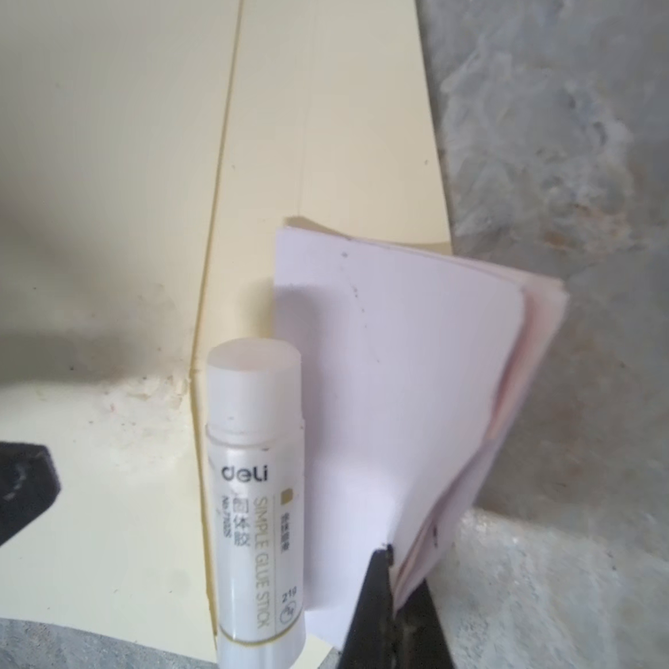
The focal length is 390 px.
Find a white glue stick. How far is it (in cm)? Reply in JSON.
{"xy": [256, 423], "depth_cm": 8.9}
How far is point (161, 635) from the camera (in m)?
0.15
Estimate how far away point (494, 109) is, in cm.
8.6
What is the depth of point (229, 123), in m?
0.10
